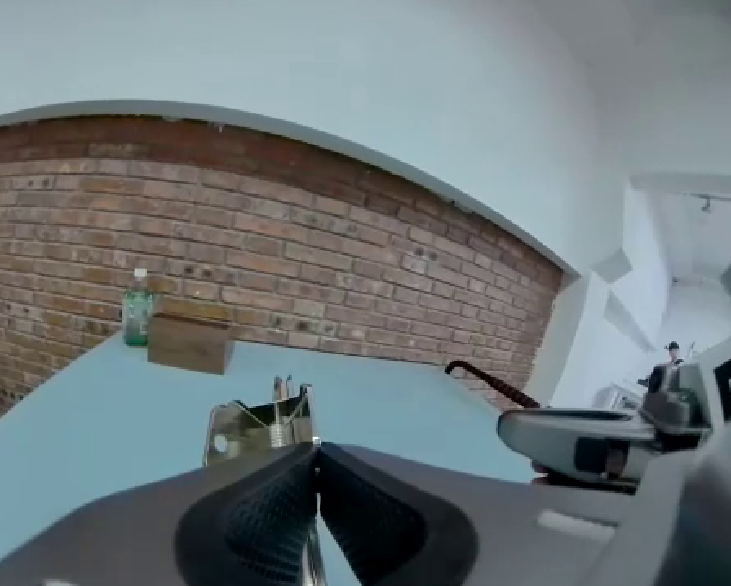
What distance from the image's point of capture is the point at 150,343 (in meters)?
0.409

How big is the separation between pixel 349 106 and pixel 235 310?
701 millimetres

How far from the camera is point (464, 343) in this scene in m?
1.119

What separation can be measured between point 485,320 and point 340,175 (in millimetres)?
907

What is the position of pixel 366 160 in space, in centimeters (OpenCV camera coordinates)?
(1.3, -42.3, 75.7)

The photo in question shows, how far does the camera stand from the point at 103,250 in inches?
19.59

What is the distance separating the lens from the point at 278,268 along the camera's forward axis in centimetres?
74.1

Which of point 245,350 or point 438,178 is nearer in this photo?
point 245,350

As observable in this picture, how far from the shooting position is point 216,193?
632 millimetres

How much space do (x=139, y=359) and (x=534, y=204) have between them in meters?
1.497

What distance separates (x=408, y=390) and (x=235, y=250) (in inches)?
26.91

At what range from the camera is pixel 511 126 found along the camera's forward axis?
892mm

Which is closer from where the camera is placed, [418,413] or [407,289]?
[418,413]

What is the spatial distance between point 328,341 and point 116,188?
87.1cm

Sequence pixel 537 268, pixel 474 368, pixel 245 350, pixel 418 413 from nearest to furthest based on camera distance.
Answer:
pixel 418 413
pixel 245 350
pixel 474 368
pixel 537 268

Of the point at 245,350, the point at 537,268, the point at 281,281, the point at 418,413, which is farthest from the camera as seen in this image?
the point at 537,268

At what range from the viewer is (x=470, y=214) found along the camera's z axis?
40.15 inches

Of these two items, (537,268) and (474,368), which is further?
(537,268)

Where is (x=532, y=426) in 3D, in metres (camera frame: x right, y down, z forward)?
(0.114, 0.083, 0.138)

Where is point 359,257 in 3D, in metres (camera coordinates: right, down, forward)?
(-0.018, -0.123, 0.848)

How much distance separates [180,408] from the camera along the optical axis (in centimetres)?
32.8

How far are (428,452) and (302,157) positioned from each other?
2.834 ft

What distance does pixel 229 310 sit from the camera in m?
0.692
